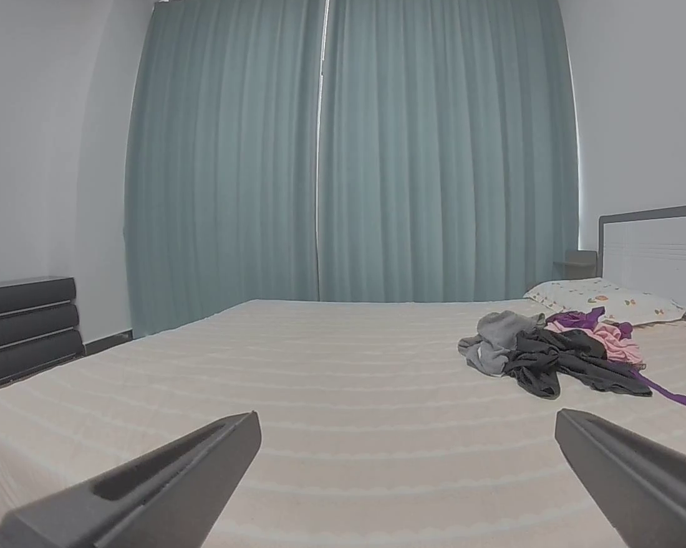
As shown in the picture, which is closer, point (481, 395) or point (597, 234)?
point (481, 395)

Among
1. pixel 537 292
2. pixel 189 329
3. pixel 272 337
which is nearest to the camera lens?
pixel 272 337

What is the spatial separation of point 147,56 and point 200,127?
1.00 m

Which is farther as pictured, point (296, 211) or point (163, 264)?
point (163, 264)

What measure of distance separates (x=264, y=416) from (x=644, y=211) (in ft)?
5.41

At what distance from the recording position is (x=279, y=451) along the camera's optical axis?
47.3 centimetres

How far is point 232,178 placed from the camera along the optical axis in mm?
2154

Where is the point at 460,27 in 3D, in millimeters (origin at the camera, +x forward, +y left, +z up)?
(1732, -724, 1676)

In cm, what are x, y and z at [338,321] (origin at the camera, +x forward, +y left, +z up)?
(131.4, 2.1, -19.3)

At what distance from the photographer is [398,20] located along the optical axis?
1.82 m

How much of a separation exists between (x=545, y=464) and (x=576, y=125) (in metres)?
2.15

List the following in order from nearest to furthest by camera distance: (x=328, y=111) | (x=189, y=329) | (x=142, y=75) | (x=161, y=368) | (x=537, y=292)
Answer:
1. (x=161, y=368)
2. (x=189, y=329)
3. (x=537, y=292)
4. (x=328, y=111)
5. (x=142, y=75)

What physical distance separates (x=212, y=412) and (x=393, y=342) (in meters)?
0.57

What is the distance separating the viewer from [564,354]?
656mm

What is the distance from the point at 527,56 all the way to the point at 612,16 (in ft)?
2.19

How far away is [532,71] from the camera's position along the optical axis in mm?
1662

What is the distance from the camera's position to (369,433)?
1.674 feet

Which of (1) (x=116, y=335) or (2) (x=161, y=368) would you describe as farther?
(1) (x=116, y=335)

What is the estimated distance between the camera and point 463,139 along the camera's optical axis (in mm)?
1813

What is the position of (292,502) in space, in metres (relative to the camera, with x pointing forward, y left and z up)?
(0.360, 0.073, -0.284)

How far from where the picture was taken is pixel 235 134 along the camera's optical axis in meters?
2.12

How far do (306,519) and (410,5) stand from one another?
8.653 feet

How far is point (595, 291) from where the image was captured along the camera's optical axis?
106.8 cm
